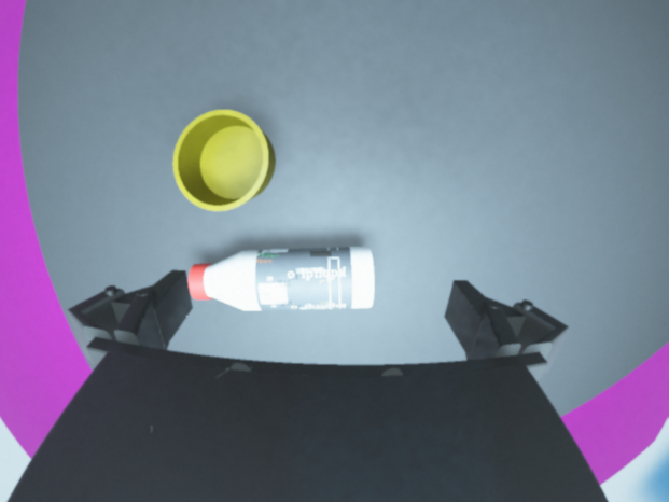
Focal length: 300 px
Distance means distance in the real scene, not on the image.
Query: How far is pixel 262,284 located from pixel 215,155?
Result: 0.115 m.
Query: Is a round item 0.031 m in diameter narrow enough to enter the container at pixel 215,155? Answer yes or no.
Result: Yes.
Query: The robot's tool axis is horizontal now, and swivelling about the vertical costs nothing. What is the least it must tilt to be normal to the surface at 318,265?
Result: 48 deg.
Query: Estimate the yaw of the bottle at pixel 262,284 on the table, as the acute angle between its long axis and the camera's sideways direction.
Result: 2 deg.
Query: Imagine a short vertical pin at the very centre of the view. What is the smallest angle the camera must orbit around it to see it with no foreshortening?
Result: 76 deg.
